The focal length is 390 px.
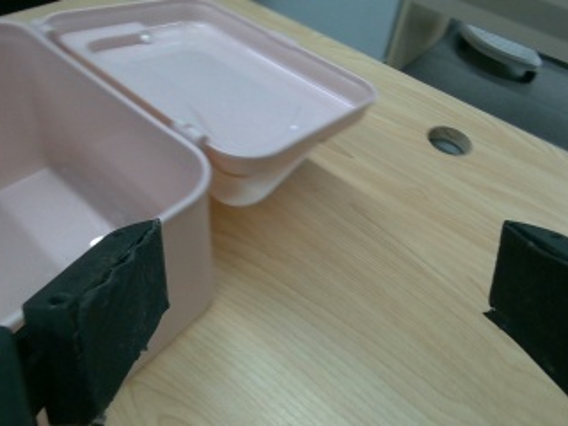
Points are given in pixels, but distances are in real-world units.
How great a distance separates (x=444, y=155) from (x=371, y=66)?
18.2 cm

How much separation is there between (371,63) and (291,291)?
371 millimetres

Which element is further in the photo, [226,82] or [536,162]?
[536,162]

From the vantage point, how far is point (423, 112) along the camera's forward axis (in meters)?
0.457

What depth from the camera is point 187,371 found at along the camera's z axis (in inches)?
9.78

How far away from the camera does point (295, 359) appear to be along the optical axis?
259 mm

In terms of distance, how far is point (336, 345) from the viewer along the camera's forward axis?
0.267 metres

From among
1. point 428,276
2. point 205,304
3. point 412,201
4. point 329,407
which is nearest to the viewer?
point 329,407

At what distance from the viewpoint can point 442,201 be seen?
0.364 metres

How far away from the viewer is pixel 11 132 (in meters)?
0.315

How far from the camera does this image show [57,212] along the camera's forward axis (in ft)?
1.047

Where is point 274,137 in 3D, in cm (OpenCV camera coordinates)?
(-0.7, -5.3, 27.1)

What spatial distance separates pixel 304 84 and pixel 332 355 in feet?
0.699

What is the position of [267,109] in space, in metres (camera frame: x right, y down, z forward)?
(-0.013, -0.079, 0.294)

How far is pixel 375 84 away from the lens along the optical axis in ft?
1.605

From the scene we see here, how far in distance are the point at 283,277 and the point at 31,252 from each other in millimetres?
190
